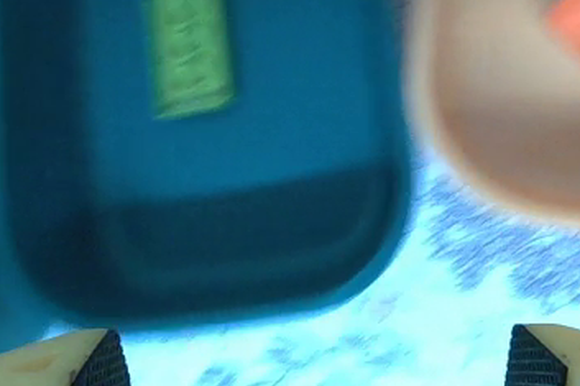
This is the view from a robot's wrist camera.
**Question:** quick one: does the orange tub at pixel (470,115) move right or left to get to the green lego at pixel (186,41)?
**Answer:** left

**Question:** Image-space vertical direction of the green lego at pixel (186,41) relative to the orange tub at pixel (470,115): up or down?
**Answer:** up

